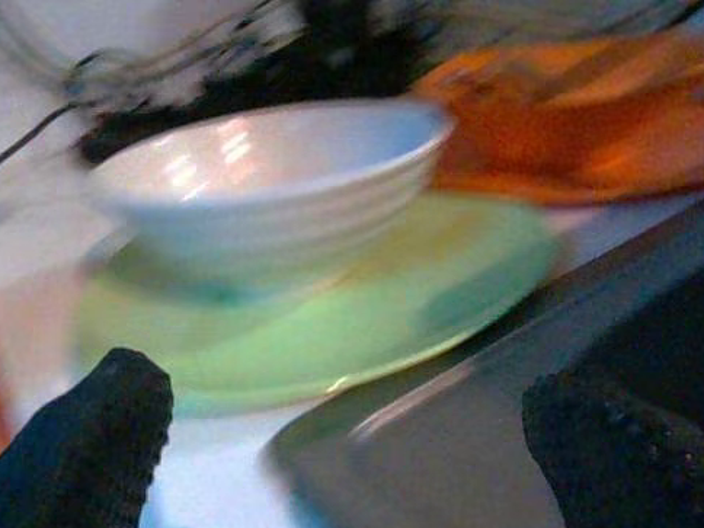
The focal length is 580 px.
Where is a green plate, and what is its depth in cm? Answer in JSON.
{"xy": [460, 258], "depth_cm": 27.8}
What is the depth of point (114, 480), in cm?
7.6
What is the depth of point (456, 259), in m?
0.278
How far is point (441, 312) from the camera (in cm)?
24.1
